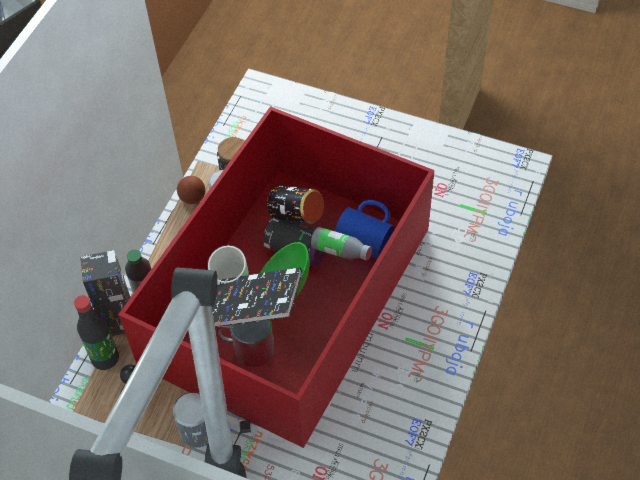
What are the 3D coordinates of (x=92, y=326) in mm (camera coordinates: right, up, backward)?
(-453, -172, -2080)

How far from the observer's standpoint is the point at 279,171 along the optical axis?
249.4 cm

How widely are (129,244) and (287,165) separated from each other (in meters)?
0.77

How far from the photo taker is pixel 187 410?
6.668ft

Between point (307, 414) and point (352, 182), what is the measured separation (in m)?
0.60

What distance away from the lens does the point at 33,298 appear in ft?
8.46

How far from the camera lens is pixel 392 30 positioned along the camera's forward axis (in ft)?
12.79

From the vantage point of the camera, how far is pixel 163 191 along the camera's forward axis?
3.15m

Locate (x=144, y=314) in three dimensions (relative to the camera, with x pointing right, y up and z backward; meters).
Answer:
(-0.356, -0.151, -2.120)

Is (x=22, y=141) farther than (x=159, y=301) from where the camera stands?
Yes

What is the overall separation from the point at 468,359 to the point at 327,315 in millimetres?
316

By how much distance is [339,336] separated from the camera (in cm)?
201.1

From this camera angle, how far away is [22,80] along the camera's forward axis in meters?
2.24

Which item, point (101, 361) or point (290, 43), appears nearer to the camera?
point (101, 361)

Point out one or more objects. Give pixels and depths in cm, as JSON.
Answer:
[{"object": "book", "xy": [256, 297], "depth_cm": 204.5}, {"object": "cup", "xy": [228, 263], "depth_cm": 219.8}]

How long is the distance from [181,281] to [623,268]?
2.08 metres

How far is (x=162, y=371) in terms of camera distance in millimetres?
1522

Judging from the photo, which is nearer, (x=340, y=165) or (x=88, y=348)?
(x=88, y=348)
